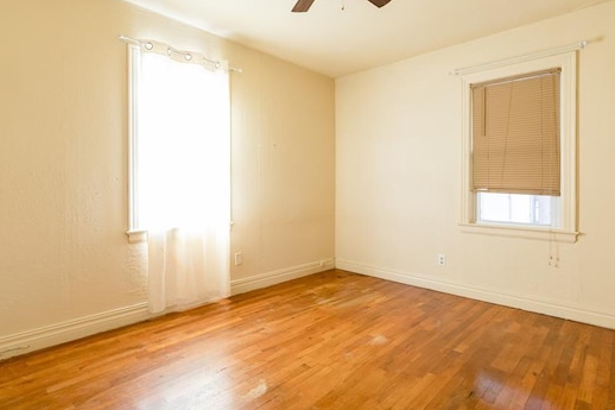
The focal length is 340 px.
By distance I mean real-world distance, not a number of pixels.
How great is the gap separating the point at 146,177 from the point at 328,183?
8.06ft

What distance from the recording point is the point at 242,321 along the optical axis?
296cm

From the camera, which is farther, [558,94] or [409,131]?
[409,131]

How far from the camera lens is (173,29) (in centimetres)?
310

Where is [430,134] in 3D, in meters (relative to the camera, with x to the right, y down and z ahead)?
(1.38, -0.78, 3.83)

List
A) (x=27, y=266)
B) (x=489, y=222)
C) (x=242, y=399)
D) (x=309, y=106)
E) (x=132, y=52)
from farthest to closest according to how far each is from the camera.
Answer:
(x=309, y=106) > (x=489, y=222) > (x=132, y=52) > (x=27, y=266) > (x=242, y=399)

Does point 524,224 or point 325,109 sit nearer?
point 524,224

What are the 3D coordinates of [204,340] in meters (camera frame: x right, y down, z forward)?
(-0.77, 1.02, 2.60)

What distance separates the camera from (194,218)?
3247 millimetres

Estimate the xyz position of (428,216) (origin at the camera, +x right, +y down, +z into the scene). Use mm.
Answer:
(1372, 135, 3884)

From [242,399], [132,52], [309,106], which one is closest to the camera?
[242,399]

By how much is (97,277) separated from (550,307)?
3.87 meters

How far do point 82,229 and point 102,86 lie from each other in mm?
1131

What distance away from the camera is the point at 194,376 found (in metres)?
2.11

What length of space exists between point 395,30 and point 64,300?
3.62 meters

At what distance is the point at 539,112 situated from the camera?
3.11m

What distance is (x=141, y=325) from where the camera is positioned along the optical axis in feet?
9.53

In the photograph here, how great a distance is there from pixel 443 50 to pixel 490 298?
2647mm

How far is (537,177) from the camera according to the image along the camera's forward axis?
3142 mm

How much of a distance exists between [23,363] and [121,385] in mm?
831

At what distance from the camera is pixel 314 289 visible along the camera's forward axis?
3868mm

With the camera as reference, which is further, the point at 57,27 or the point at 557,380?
the point at 57,27

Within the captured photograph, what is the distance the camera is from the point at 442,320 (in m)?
2.98
